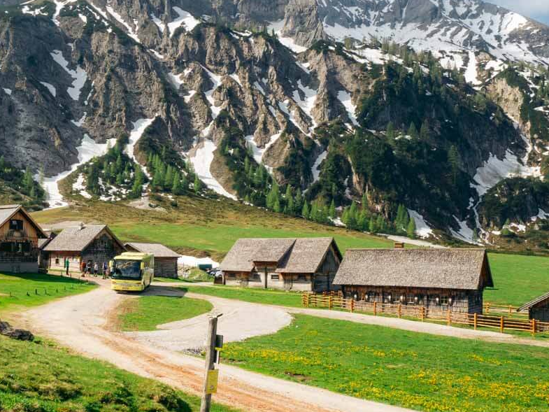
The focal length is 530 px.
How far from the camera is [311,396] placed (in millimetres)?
21429

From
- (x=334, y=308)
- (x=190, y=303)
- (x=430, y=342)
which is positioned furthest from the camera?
(x=334, y=308)

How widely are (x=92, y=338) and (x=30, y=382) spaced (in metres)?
14.5

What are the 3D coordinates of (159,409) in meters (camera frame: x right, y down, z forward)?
(-3.79, 6.65, 16.13)

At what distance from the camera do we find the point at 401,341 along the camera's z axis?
38.7 metres

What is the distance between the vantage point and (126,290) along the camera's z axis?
54.6 m

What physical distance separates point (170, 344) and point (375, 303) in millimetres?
34557

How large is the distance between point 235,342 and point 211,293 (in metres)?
31.8

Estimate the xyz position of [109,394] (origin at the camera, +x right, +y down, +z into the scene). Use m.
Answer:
(-5.38, 6.18, 15.89)

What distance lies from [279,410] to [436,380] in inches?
427

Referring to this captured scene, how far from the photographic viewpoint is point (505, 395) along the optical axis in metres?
24.9

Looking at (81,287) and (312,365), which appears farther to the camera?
(81,287)

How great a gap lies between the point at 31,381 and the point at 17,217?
54.1 metres

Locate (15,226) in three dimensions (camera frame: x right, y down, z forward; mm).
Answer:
(-33242, 2794, 62310)

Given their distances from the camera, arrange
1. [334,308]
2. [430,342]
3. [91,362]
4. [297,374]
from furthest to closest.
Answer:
[334,308], [430,342], [297,374], [91,362]

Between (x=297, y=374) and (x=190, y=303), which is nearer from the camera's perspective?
(x=297, y=374)

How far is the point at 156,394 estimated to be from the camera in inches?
678

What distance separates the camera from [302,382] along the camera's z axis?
2370 centimetres

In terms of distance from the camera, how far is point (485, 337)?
1770 inches

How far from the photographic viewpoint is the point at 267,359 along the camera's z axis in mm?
27788

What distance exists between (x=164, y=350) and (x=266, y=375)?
6701 mm

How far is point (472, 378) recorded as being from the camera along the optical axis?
91.4 ft

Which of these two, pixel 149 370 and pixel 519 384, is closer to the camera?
pixel 149 370
